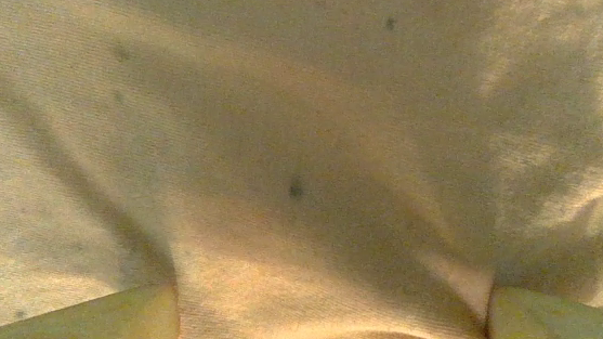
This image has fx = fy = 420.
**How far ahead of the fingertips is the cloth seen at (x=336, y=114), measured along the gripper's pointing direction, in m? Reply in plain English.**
The gripper's remaining advance to be level with the cloth seen at (x=336, y=114) is 0.012 m.

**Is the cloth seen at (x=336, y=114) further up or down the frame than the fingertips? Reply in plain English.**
In the frame, the cloth seen at (x=336, y=114) appears further up.

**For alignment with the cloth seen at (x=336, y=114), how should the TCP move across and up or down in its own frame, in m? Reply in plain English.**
The alignment correction needed for the cloth seen at (x=336, y=114) in the gripper's frame is 0.001 m right and 0.041 m up.

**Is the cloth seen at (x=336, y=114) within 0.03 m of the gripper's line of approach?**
No.

